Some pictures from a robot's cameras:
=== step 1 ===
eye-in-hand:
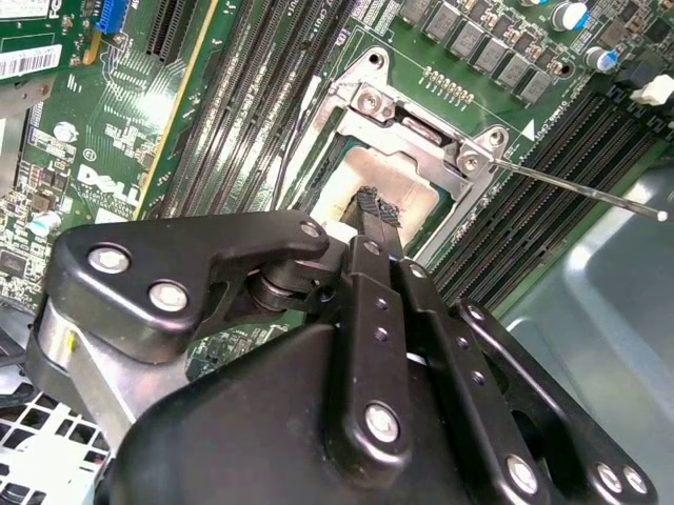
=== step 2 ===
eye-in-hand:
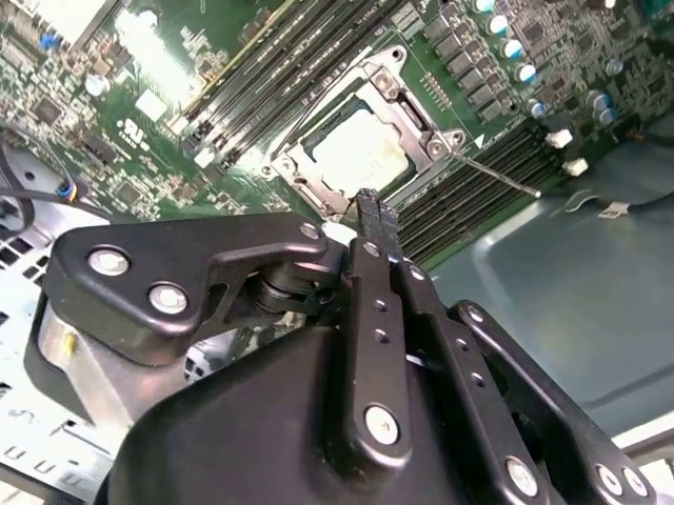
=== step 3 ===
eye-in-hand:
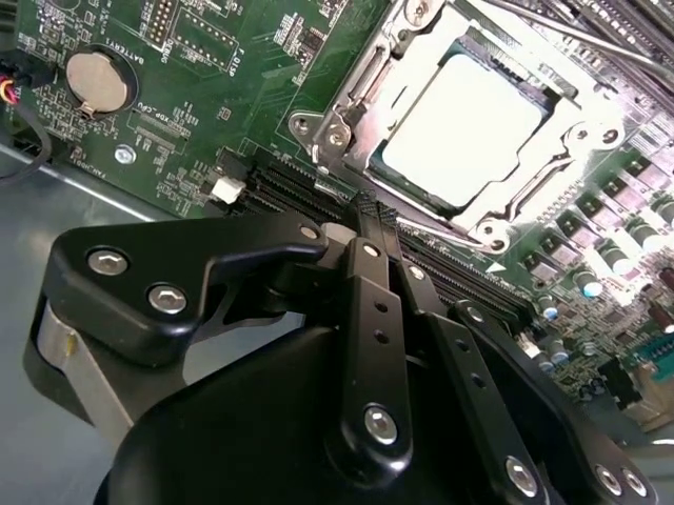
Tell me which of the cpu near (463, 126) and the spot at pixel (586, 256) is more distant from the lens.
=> spot at pixel (586, 256)
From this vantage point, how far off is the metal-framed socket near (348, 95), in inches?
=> 5.4
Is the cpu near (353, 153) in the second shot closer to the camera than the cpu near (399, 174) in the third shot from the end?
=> no
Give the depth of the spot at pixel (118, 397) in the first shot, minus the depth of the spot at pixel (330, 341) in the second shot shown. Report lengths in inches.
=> -0.9
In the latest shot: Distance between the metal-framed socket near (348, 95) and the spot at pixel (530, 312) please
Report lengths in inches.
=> 4.9
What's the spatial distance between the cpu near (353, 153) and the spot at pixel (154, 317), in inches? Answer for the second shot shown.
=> 7.1
